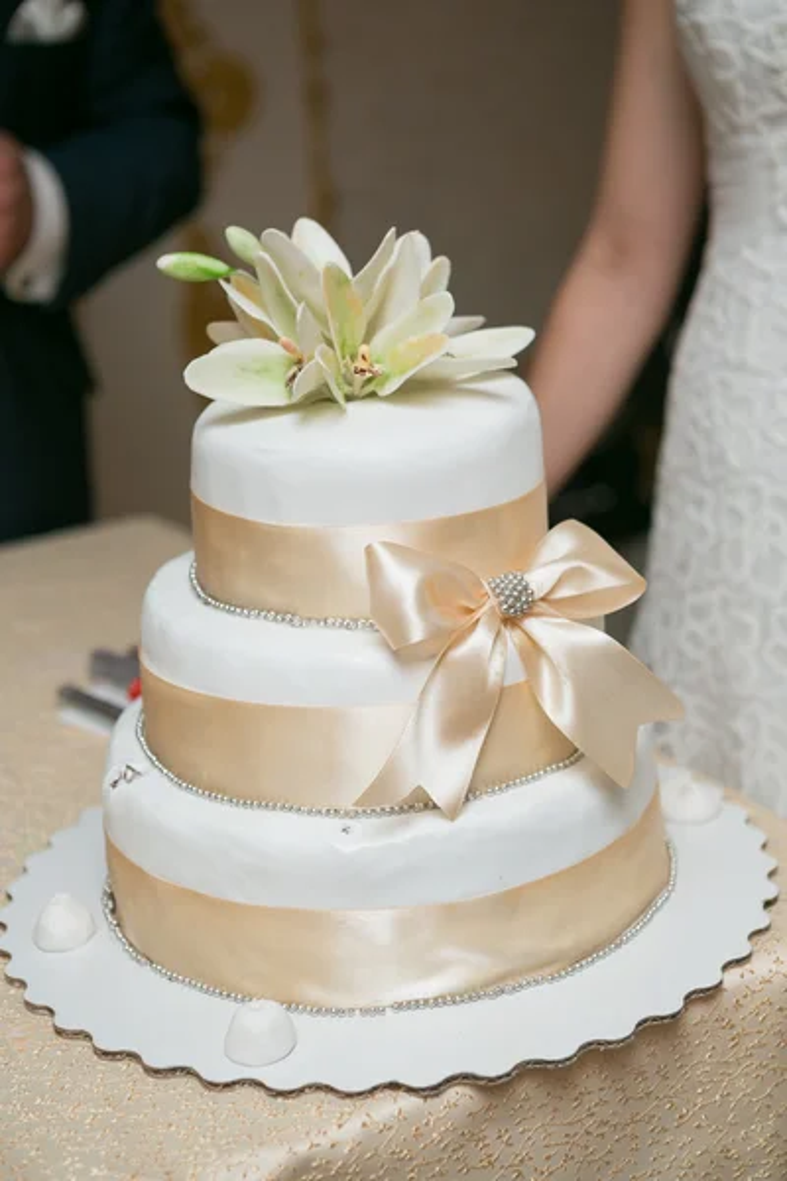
the satin bow seen at column 479, row 660 distance from the wedding cake seen at column 376, row 668:
0.05 m.
the wedding cake seen at column 376, row 668 depth:
1.24 m.
bigger in real life the bottom tier of cake seen at column 380, row 884 or the wedding cake seen at column 376, row 668:
The wedding cake.
depth of the satin bow seen at column 479, row 660:
1.25 m.
breadth of the wedding cake seen at column 376, row 668:
0.26 m.
the bottom tier of cake seen at column 380, row 884 depth estimate:
1.25 m.
